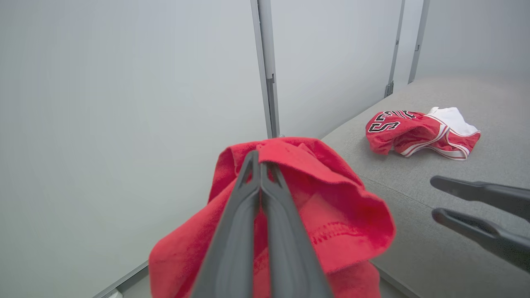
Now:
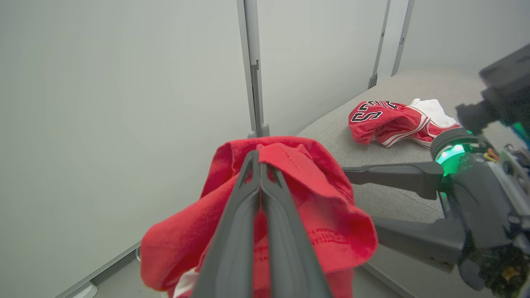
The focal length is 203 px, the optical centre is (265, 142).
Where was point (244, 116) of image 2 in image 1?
[260, 128]
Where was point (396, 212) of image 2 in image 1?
[418, 223]
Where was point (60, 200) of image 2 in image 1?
[92, 209]
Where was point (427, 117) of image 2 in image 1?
[446, 126]
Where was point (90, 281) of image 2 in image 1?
[116, 288]
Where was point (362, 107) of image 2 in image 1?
[378, 118]
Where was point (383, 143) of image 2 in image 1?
[402, 153]
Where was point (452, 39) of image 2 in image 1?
[470, 44]
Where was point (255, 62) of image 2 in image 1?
[270, 76]
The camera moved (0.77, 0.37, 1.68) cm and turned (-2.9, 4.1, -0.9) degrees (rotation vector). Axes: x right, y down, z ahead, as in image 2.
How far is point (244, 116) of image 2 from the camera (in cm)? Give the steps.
In image 1: (260, 128)
Lens distortion: small
Corrected for the turn = (260, 128) rotated by (2.9, -4.1, 0.9) degrees = (246, 117)
Shift in x = 246 − 244 = 2 px, too small to triangulate
Depth by eye ≈ 75.5 cm
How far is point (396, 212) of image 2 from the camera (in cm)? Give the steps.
In image 1: (418, 223)
Lens distortion: small
Corrected for the turn = (418, 223) rotated by (2.9, -4.1, 0.9) degrees = (393, 210)
Shift in x = 393 − 396 = -3 px, too small to triangulate
Depth by eye ≈ 37.6 cm
